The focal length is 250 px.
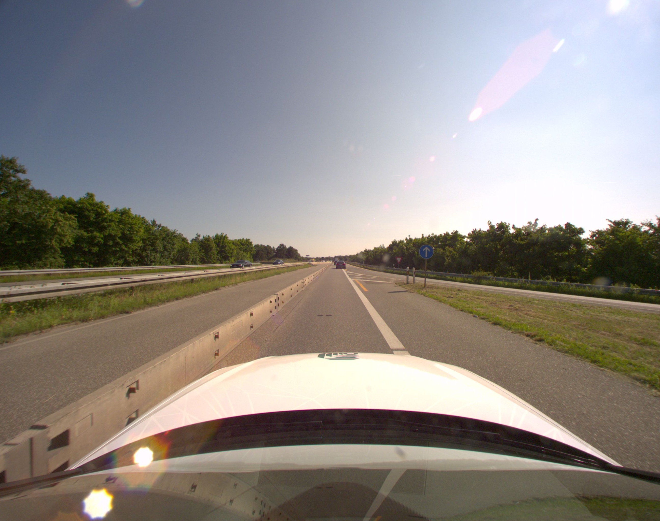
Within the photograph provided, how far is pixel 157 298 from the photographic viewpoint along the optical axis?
9.14m

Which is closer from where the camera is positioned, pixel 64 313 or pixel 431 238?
pixel 64 313

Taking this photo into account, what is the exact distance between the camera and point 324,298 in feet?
32.0

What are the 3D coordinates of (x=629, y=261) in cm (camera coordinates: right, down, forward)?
(1972, 14, 1652)

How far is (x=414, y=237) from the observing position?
45.9m

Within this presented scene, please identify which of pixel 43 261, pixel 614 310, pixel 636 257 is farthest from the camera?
pixel 43 261

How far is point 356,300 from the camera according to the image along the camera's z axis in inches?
362

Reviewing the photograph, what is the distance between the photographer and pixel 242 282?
17.2 m

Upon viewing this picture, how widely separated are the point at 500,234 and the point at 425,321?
91.2ft

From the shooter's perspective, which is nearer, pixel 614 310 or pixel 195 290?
pixel 614 310

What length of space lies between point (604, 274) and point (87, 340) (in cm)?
2729

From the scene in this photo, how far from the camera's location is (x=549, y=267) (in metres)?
24.7

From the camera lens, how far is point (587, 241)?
797 inches

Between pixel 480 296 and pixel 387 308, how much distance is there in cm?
473

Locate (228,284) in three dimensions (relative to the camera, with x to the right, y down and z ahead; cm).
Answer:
(-648, 153, 1505)

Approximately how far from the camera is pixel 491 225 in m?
28.7

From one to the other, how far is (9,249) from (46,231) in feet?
26.0

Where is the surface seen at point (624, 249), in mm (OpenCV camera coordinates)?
(19754, -669, 16799)

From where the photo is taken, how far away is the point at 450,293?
1043 centimetres

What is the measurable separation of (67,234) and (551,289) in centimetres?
3898

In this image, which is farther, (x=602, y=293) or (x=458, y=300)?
(x=602, y=293)

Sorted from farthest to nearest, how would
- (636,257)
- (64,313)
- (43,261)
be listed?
(43,261) → (636,257) → (64,313)

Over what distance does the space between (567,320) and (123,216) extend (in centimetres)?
3893
